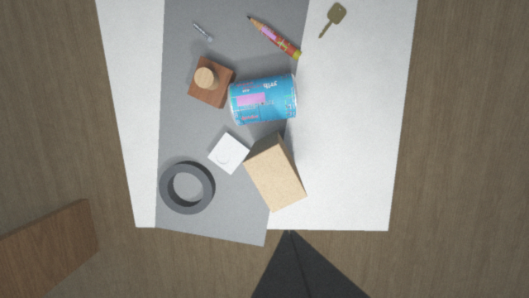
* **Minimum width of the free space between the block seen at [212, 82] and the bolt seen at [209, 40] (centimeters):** 2.6
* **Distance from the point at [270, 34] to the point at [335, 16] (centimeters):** 11.6
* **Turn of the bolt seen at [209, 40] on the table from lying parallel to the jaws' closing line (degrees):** 43
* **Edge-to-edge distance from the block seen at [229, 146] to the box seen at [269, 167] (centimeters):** 1.2
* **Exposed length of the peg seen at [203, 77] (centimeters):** 3.5
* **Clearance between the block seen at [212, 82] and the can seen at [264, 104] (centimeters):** 0.5
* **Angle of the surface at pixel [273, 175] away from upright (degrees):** 90
